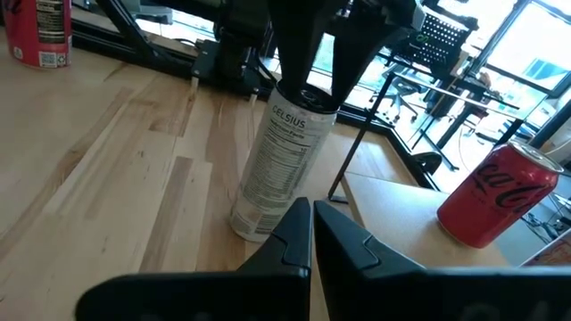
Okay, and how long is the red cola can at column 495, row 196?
12.7 cm
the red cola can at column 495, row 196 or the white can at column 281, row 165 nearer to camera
the white can
